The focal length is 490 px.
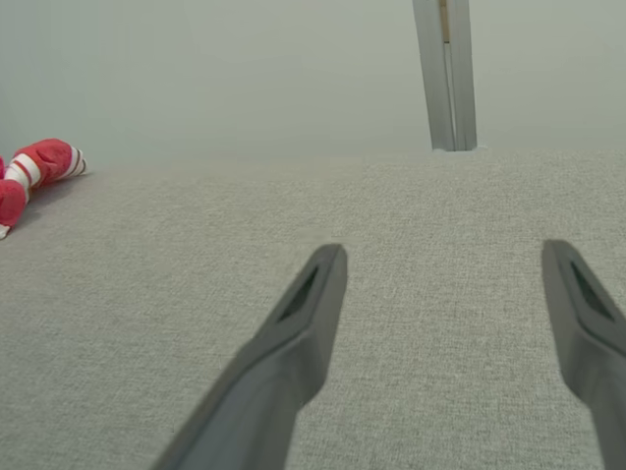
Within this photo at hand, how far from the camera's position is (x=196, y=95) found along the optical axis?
35.12 inches

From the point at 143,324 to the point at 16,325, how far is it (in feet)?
0.318

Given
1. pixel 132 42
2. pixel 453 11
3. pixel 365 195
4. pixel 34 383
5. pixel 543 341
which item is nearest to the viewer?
pixel 543 341

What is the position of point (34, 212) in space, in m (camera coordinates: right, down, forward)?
(-0.263, -0.022, 0.534)

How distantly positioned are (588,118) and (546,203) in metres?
0.426

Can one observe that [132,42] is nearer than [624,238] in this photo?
No

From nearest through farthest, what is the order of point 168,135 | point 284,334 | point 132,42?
point 284,334 < point 132,42 < point 168,135

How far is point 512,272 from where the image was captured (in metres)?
0.273

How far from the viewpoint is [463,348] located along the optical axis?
23.9 cm

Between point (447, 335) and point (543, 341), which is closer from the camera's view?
point (543, 341)

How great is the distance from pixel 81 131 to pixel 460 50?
745 millimetres

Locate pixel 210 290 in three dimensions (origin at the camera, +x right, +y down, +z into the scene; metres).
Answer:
(-0.063, 0.036, 0.336)

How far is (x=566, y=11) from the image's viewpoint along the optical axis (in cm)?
58.7

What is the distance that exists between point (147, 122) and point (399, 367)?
0.842 m

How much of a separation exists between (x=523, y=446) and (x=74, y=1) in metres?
0.959

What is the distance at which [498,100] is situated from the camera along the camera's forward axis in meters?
0.690

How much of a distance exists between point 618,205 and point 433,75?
46.3 centimetres

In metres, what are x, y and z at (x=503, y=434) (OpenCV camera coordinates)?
(0.081, 0.086, 0.198)

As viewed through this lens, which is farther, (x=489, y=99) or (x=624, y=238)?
(x=489, y=99)

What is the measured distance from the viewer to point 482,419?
0.678 ft

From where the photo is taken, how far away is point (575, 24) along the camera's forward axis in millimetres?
590

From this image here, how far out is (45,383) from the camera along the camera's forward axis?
30.8 centimetres

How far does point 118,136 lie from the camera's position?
1.010 m
